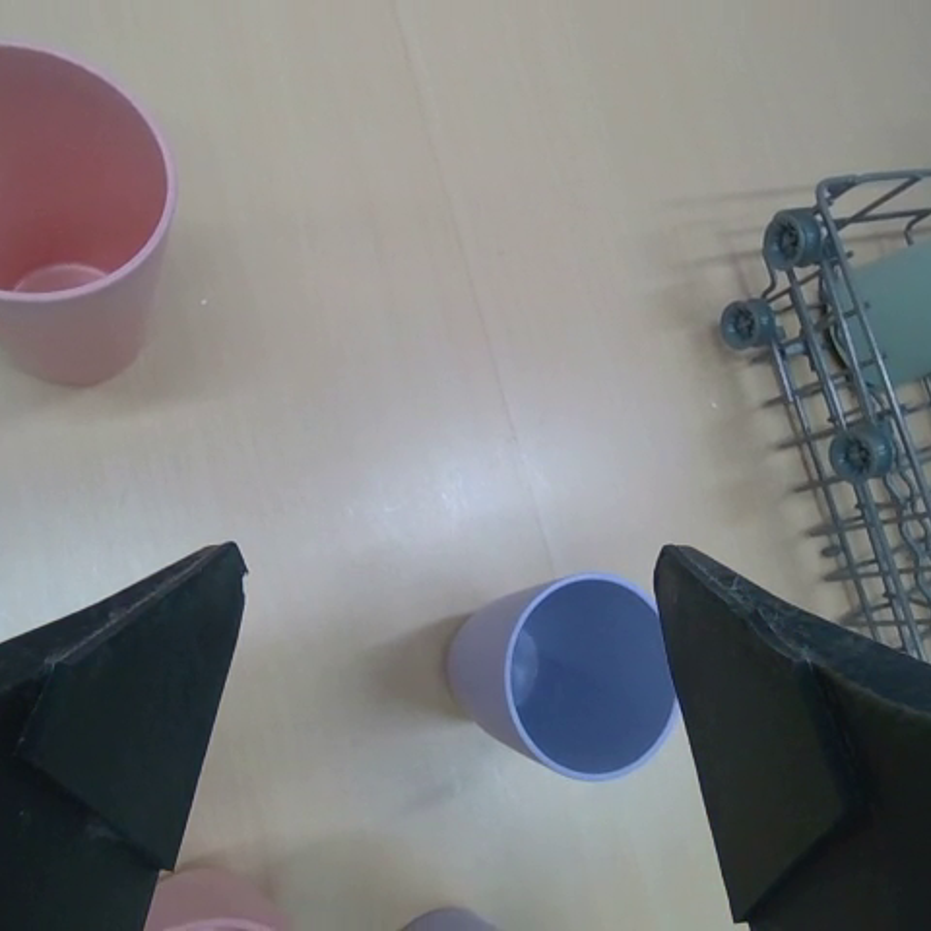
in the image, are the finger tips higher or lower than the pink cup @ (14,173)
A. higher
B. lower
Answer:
B
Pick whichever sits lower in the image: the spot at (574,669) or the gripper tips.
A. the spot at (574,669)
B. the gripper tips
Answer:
A
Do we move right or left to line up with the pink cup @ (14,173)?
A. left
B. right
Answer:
A
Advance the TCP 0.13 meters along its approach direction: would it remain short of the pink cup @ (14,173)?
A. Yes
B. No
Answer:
A
